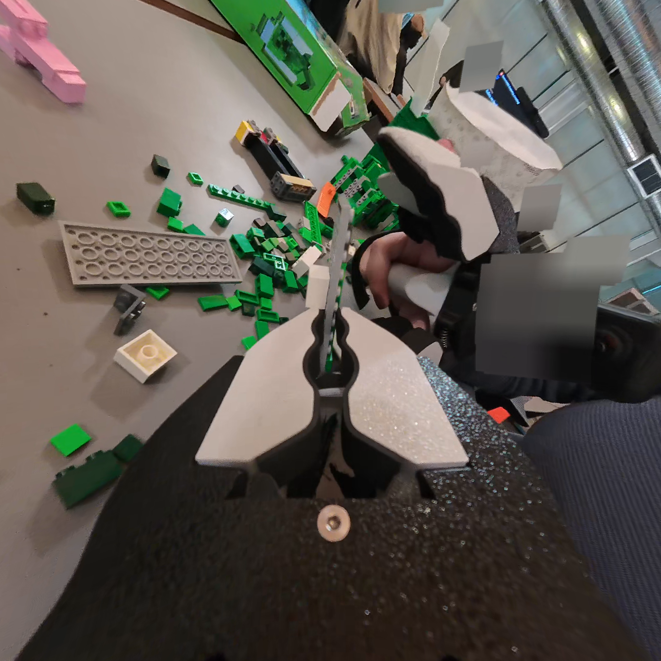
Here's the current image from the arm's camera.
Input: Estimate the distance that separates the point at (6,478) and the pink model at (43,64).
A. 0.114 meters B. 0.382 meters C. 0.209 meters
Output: C
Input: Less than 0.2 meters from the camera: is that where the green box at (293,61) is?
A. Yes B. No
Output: B
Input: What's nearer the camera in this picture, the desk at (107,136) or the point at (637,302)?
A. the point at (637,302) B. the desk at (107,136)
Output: B
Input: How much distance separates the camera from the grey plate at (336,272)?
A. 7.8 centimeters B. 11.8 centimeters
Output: B
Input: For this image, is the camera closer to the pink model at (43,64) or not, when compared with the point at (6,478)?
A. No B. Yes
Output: A
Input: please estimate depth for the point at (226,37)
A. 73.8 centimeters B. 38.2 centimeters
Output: B
